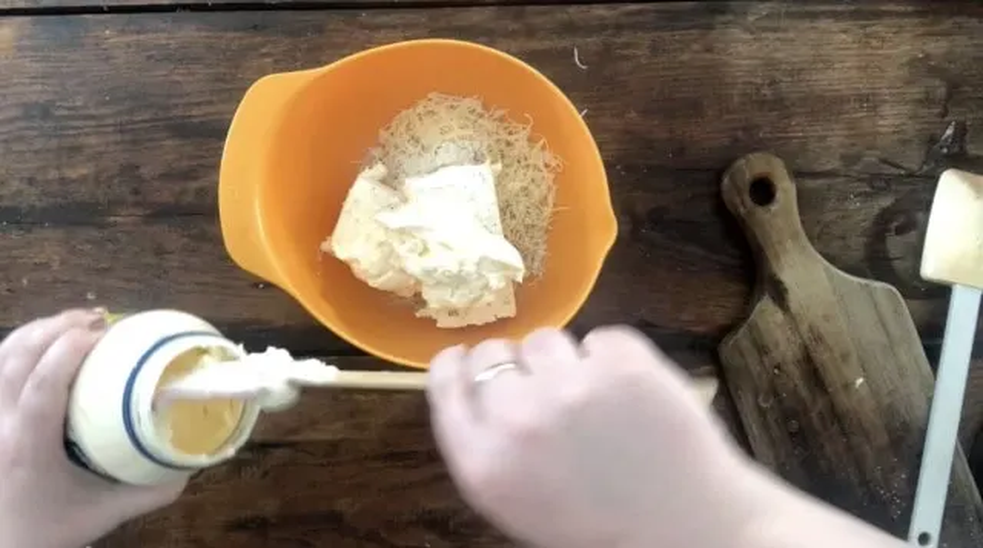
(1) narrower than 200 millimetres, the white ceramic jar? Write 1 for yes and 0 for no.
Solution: 1
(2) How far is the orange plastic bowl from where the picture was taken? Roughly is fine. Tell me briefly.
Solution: 1251 millimetres from the camera.
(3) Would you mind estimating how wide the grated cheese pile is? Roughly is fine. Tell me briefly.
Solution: 131 millimetres wide.
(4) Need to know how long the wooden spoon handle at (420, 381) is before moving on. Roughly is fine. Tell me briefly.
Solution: Somewhere around 236 millimetres.
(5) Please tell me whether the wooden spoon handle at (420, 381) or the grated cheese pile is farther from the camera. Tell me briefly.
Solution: Looks like the grated cheese pile.
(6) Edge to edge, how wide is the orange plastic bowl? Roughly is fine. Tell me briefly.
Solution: 223 millimetres
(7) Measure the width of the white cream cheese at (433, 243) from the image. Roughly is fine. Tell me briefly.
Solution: Probably around 133 millimetres.
